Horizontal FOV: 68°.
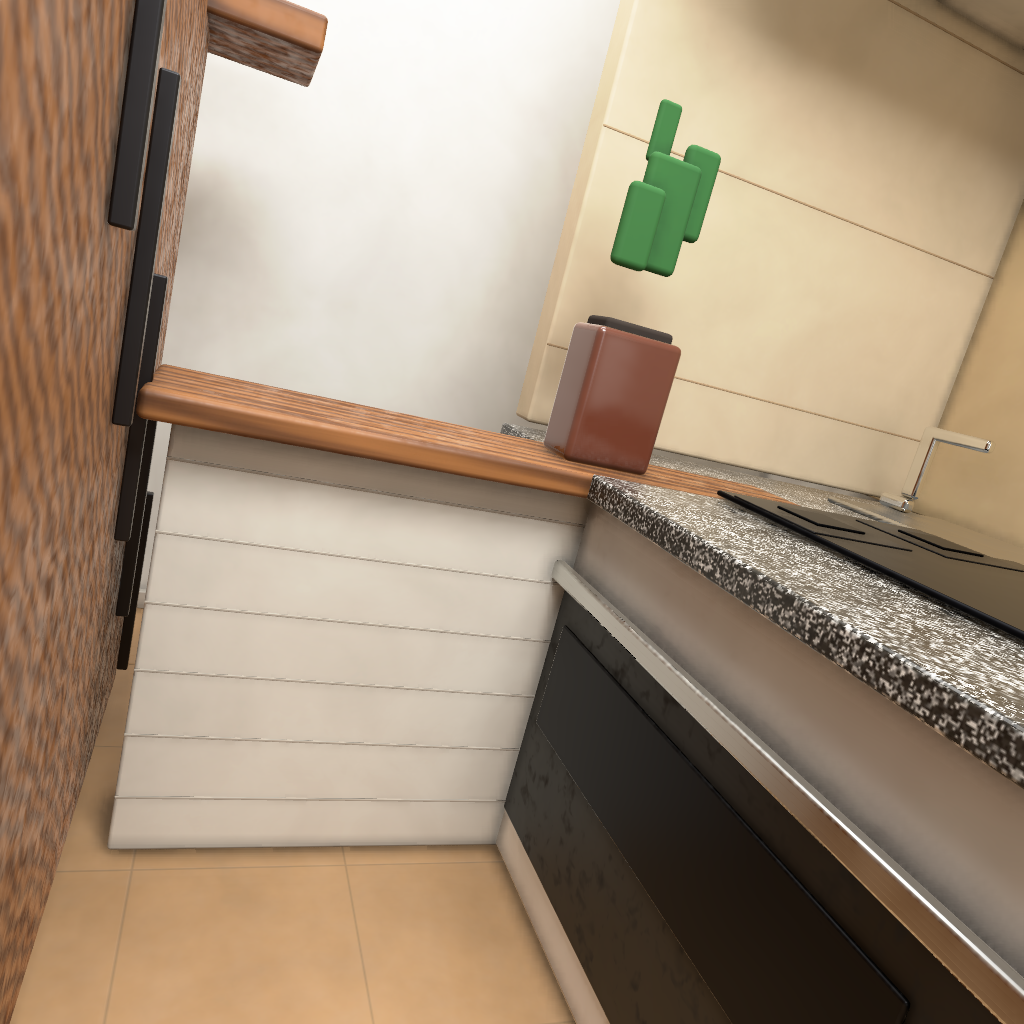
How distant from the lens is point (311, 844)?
5.215ft

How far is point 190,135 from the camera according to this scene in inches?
59.55

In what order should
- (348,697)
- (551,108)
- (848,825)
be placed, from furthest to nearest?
(551,108), (348,697), (848,825)

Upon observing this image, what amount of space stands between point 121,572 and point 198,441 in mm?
442

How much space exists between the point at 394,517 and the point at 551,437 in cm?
39.9

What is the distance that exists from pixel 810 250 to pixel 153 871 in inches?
83.30

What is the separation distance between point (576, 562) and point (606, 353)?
430 millimetres

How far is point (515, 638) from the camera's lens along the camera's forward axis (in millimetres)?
1602

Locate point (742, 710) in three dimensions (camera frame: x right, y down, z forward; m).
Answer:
(0.322, 0.277, 1.063)

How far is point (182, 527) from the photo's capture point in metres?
1.32

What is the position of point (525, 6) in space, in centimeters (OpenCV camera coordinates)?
(4.1, -153.5, 231.3)

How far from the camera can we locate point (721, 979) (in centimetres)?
100.2

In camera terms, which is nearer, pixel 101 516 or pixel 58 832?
pixel 101 516

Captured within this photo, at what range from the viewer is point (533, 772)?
5.290 feet

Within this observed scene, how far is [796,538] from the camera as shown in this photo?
4.427 feet

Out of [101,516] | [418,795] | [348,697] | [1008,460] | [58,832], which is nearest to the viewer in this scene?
[101,516]

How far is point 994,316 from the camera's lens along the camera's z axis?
2261 millimetres

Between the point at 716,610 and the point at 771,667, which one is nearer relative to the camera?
the point at 771,667

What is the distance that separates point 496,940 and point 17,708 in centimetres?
108.4

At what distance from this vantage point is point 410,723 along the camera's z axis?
1582 millimetres

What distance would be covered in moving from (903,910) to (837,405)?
68.52 inches

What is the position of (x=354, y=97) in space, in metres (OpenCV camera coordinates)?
(-0.462, -1.217, 2.236)

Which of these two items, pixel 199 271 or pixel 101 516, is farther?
pixel 199 271
